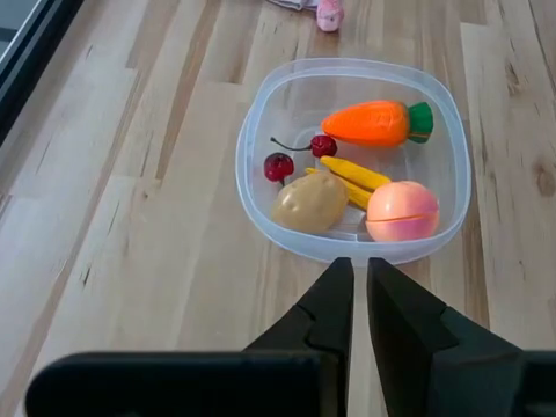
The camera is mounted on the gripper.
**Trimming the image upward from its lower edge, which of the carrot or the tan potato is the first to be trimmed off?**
the tan potato

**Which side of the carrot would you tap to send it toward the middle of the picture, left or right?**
right

